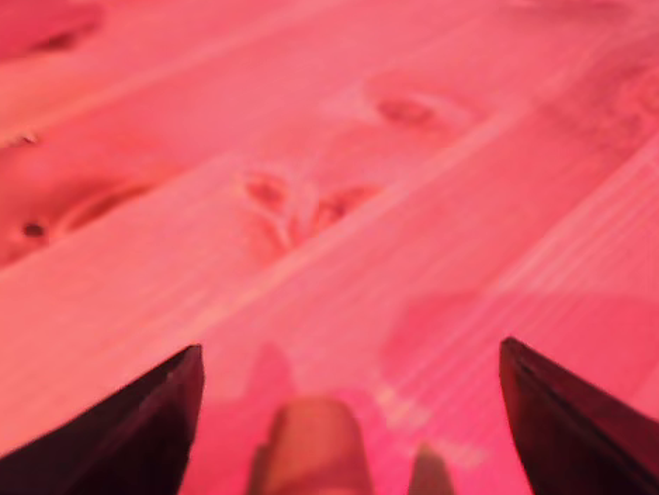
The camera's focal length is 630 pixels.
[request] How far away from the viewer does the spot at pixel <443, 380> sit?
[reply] About 165 millimetres.
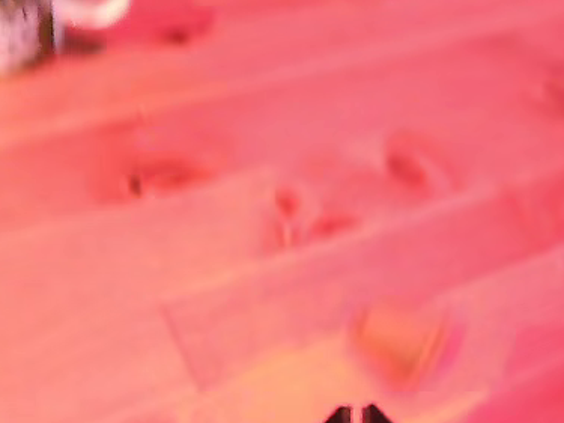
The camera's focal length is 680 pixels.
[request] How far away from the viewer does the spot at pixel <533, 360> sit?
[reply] About 298 millimetres.
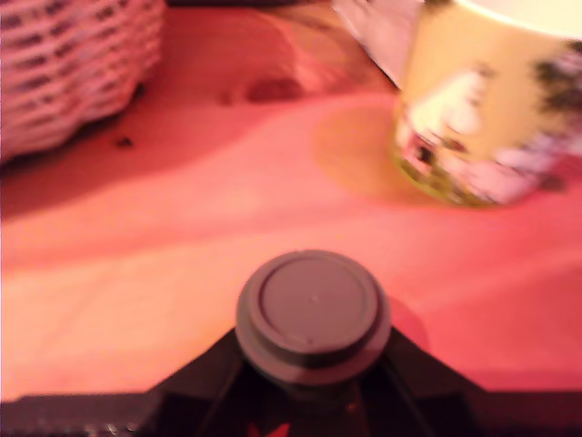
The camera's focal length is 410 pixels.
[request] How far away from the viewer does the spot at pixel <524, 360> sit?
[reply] About 136 millimetres.
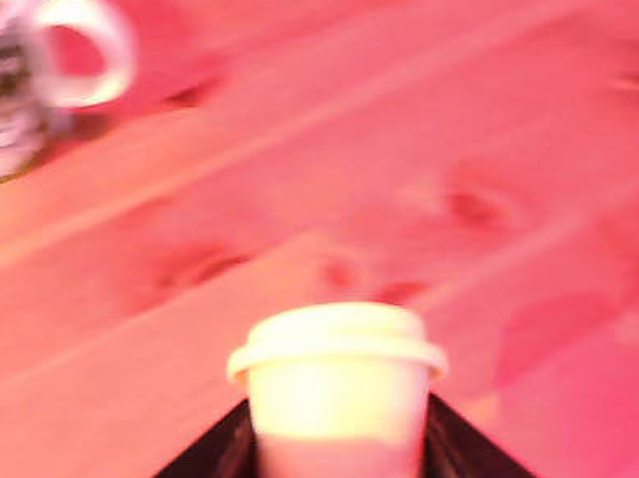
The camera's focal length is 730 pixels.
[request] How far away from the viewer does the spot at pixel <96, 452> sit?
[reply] About 253 millimetres.
